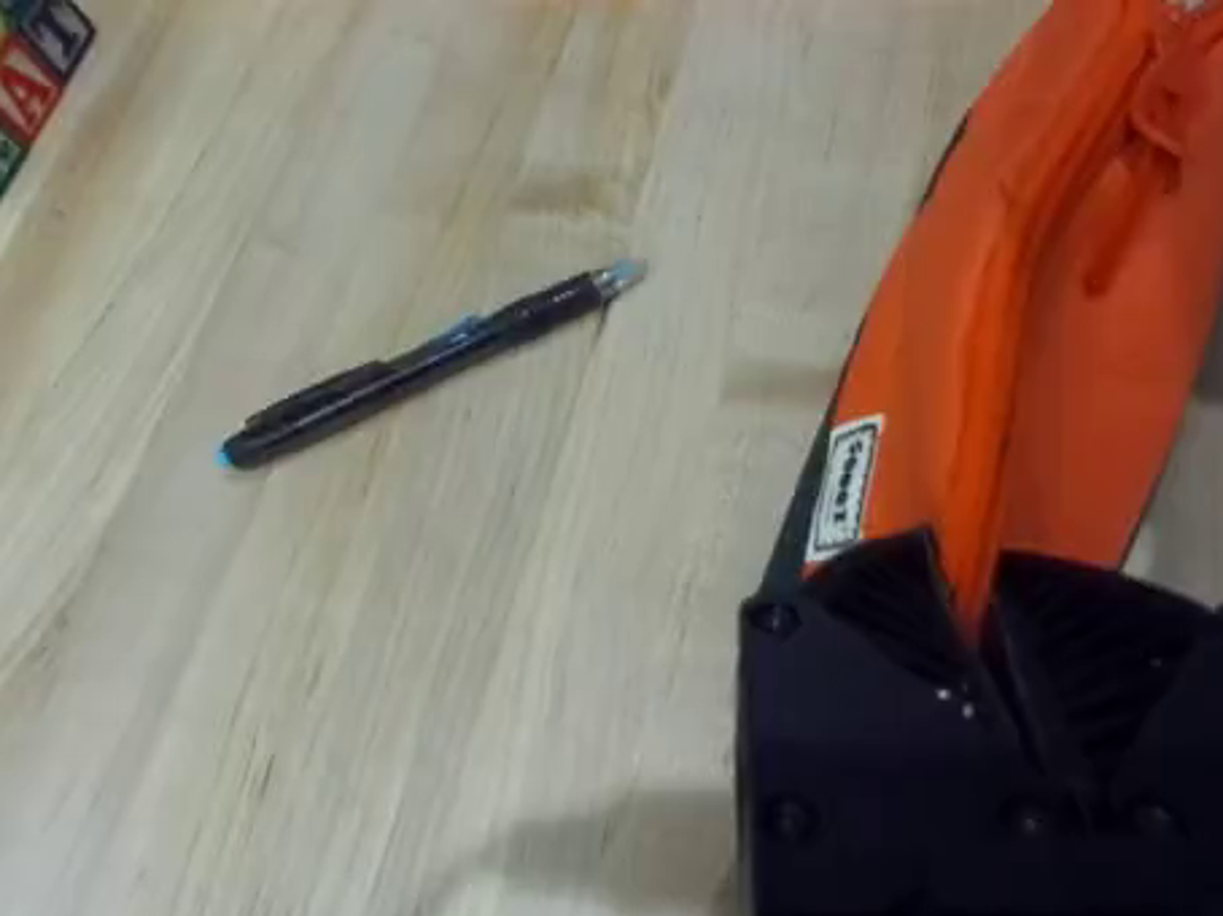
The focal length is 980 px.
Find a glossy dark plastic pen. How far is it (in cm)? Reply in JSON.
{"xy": [348, 394], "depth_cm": 31.1}
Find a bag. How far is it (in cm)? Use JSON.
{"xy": [1008, 408], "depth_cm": 20.7}
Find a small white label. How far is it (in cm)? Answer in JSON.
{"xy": [833, 521], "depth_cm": 23.0}
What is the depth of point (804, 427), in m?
0.30
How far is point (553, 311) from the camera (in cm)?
31.9
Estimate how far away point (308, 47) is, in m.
0.39
